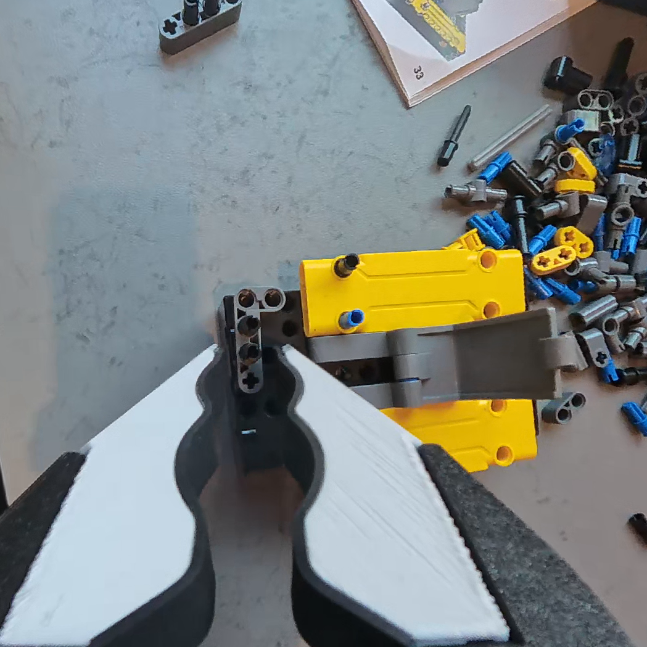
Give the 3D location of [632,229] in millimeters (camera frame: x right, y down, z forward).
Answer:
(118, -32, 225)

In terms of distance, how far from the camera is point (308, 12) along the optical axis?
0.201m

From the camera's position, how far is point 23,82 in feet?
0.551

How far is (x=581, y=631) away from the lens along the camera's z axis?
0.064 m

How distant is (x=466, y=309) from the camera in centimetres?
16.9

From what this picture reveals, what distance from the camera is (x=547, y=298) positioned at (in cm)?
21.7

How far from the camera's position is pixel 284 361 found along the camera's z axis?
0.420 feet

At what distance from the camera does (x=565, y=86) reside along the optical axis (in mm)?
223

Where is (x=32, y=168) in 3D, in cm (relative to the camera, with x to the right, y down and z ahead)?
(-9.9, -5.0, 16.5)

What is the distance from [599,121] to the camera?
0.732 feet

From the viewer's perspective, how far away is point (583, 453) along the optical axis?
21.4 centimetres
